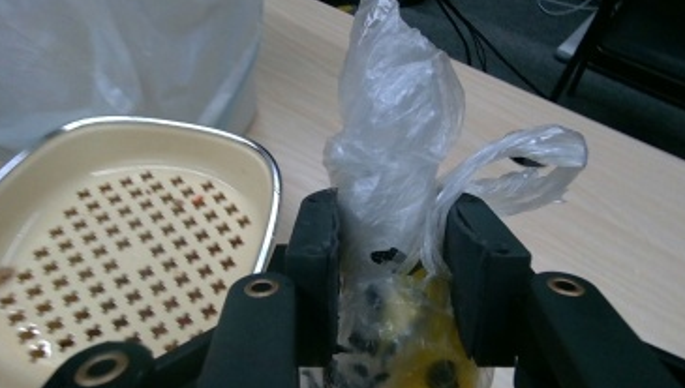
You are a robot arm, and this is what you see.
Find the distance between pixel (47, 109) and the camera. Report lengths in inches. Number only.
10
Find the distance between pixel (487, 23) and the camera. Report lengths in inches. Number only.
66
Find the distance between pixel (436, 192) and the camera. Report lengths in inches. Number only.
4
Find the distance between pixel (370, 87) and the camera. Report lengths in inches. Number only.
4
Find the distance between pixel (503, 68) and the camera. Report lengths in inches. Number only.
59
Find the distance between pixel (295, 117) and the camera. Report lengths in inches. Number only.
16
